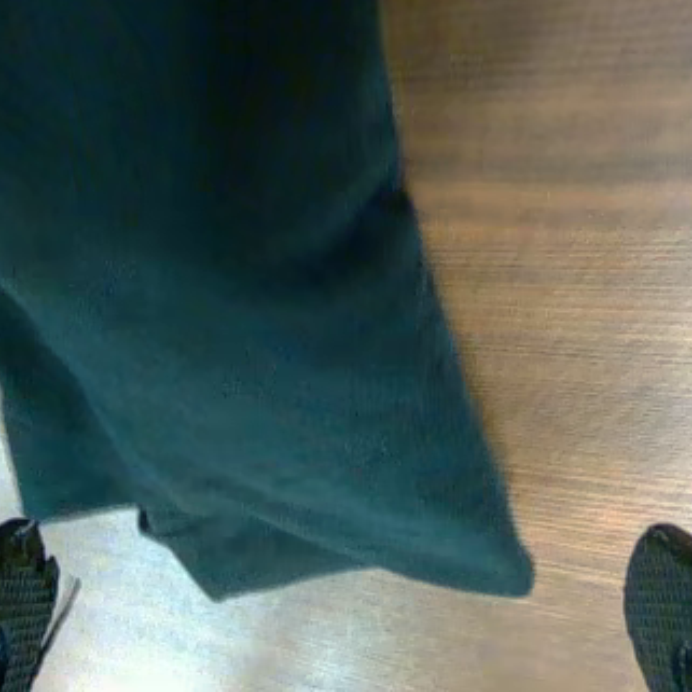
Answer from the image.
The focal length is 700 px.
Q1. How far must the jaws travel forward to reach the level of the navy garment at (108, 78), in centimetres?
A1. 6.0 cm

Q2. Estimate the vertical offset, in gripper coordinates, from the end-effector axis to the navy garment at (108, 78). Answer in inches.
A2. Up by 2.2 in

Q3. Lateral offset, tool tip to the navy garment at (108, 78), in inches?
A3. Left by 1.7 in

